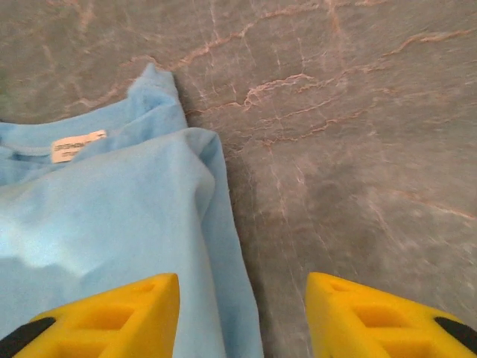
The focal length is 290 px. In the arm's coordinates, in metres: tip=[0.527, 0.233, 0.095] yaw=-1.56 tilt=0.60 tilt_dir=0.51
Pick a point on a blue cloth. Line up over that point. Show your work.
Blue cloth: at (136, 209)
Where the gripper would land: (282, 249)
Gap right in the image ≈ -0.056 m
Gap up in the image ≈ 0.023 m
Image right, in the arm's axes = (cos(yaw), sin(yaw)) = (cos(-1.56), sin(-1.56)) = (0.011, -1.000)
Image up, in the arm's axes = (-sin(yaw), cos(yaw)) = (1.000, 0.011)
Move = gap right × image right + gap up × image up = -0.056 × (0.011, -1.000) + 0.023 × (1.000, 0.011) = (0.022, 0.056) m
Target = tip + move = (0.527, 0.233) + (0.022, 0.056) = (0.549, 0.289) m
Length of the move = √(0.022² + 0.056²) = 0.060 m
Lined up already (within 0.02 m)? 0.060 ≥ 0.02, so no
